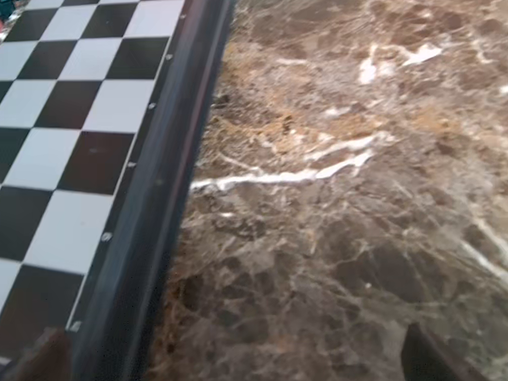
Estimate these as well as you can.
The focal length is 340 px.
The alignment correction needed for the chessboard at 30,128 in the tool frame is 0.092 meters left and 0.024 meters up.
